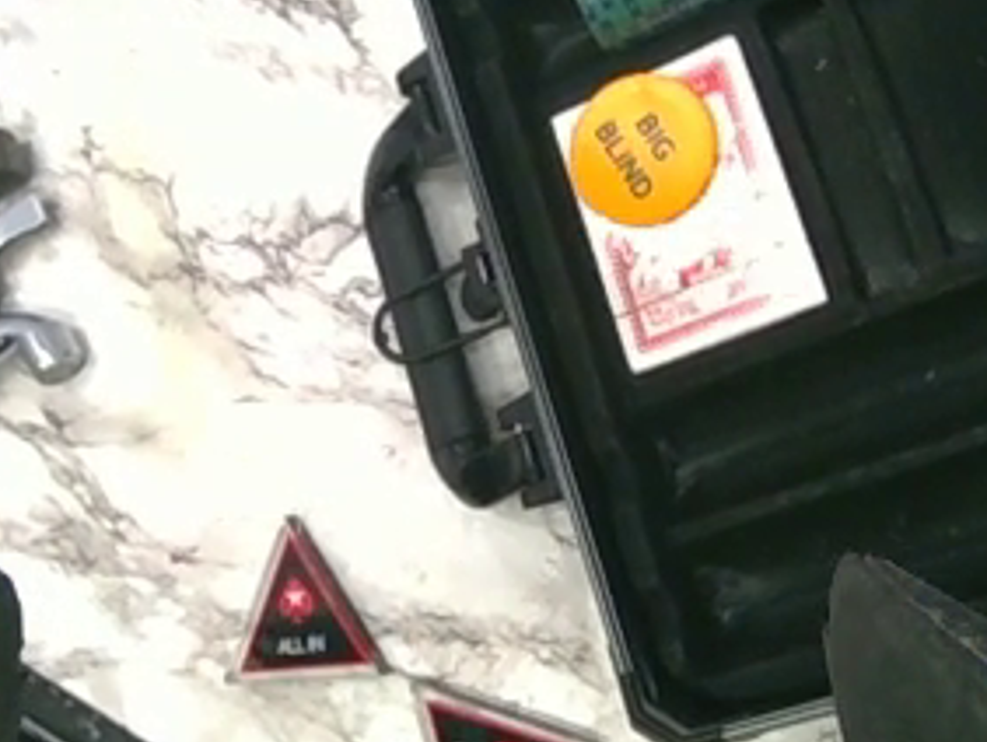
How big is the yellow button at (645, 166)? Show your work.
Physical size ≈ 4.8 cm
Opposite edges: (645, 75), (645, 225)
Size in pixels = 225 − 75 = 150 px
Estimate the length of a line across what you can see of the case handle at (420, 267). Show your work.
Physical size ≈ 13.7 cm
Opposite edges: (382, 133), (489, 507)
Size in pixels = √((489 − 382)² + (507 − 133)²) = 389 px
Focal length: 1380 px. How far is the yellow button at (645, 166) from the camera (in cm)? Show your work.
Distance = focal length × physical size ÷ size in pixels = 1380 × 4.8 ÷ 150 = 44.2 cm
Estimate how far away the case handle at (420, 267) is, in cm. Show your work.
Distance = focal length × physical size ÷ size in pixels = 1380 × 13.7 ÷ 389 = 48.6 cm
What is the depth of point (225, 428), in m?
0.540
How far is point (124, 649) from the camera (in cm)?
55.8
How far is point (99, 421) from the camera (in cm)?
56.9
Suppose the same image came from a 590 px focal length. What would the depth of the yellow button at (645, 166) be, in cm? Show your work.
Distance = focal length × physical size ÷ size in pixels = 590 × 4.8 ÷ 150 = 18.9 cm
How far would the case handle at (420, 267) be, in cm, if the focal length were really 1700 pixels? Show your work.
Distance = focal length × physical size ÷ size in pixels = 1700 × 13.7 ÷ 389 = 59.9 cm
